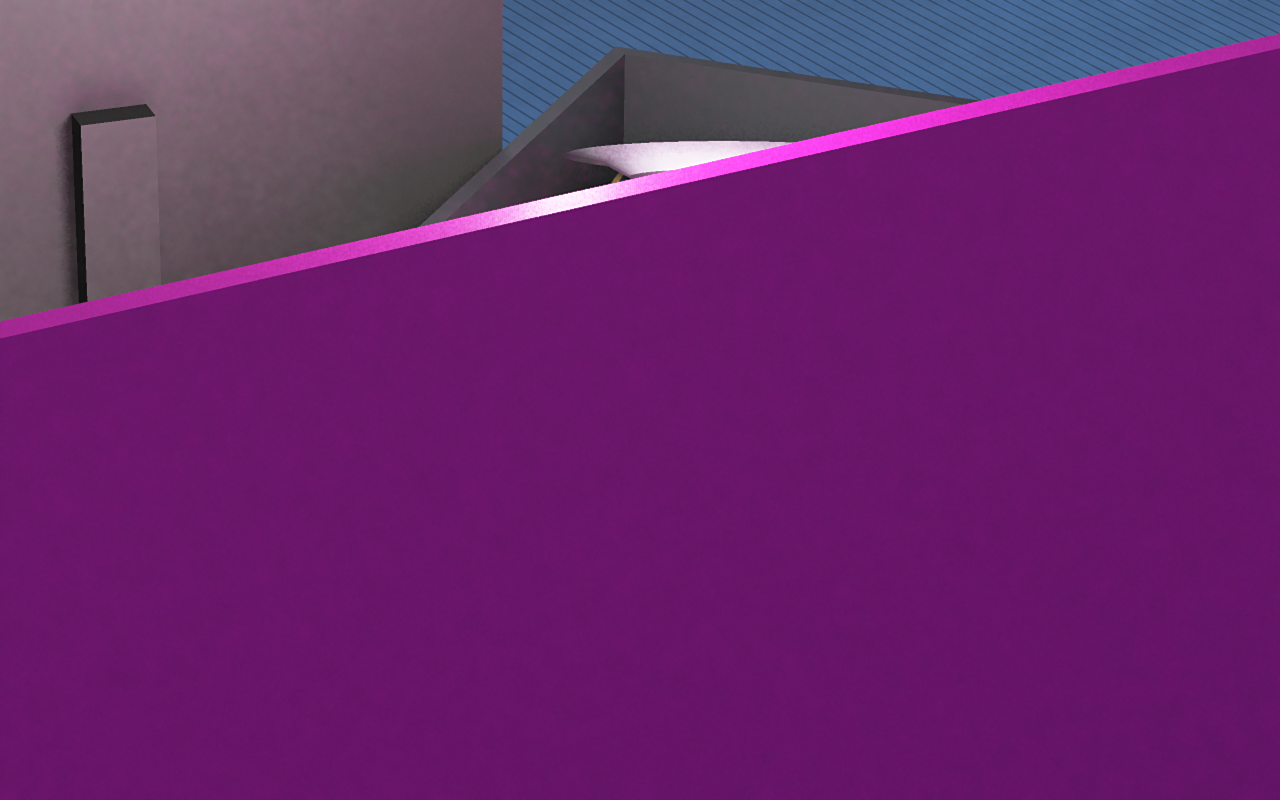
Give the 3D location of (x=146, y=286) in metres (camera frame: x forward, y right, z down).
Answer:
(3.471, -0.356, -0.082)

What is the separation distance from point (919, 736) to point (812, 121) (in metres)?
0.79

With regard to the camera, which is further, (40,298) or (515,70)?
(515,70)

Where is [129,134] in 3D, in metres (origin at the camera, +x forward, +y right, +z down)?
(3.417, -0.362, -0.188)

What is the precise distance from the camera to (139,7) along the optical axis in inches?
134.24

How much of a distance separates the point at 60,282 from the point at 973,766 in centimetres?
82.4

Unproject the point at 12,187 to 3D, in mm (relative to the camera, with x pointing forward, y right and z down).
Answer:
(3430, -447, -151)

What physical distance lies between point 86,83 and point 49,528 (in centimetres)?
87.0

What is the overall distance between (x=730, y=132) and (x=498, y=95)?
238mm

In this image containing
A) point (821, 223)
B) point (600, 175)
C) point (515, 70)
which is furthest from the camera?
point (515, 70)

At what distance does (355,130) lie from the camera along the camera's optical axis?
11.522ft

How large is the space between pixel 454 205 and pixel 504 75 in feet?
10.53

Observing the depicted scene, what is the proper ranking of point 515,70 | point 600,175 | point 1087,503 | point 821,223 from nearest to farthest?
point 821,223, point 1087,503, point 600,175, point 515,70

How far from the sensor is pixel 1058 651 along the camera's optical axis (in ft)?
10.01

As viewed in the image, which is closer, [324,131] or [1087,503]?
[1087,503]

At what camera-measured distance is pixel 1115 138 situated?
2.91 m

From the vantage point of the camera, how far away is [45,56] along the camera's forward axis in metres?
3.40

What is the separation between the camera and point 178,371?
261.0 cm

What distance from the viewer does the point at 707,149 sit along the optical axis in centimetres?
345.5

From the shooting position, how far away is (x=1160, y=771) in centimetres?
314.1

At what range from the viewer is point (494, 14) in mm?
3515

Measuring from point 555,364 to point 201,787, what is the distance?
1.026 feet
